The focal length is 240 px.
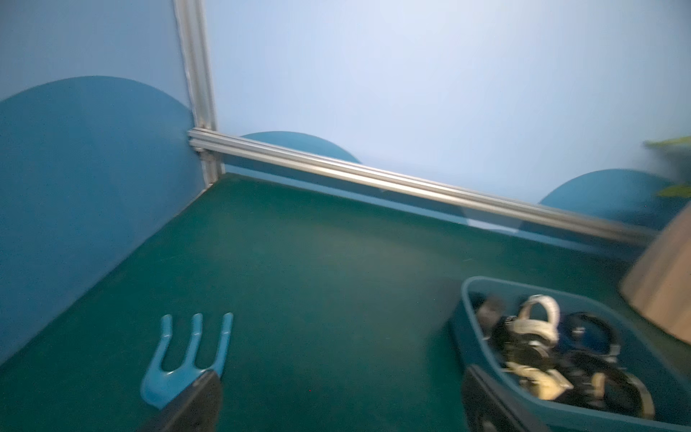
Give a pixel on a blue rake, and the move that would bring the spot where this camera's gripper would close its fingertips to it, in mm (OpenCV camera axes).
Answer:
[190,355], offset (-160, 77, 159)

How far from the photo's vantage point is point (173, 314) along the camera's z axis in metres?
0.284

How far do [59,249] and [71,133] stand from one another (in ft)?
0.437

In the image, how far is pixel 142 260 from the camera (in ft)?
1.083

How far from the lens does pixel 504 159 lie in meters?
0.512

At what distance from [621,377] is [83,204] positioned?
2.259ft

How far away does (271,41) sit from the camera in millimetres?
445

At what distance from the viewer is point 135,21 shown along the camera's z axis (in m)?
0.343

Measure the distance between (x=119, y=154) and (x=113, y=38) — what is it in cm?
14.0

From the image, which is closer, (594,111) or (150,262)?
(150,262)

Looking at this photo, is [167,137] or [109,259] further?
[167,137]

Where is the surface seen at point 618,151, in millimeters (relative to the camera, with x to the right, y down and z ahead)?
(557, -141, 484)

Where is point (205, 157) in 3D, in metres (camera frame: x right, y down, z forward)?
(-0.309, -0.146, 0.544)

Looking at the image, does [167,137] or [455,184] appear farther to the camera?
[455,184]

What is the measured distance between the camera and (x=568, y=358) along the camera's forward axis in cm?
29.6

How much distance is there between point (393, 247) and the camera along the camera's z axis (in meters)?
0.452

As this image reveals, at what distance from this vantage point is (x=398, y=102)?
1.557ft

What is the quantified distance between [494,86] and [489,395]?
20.59 inches
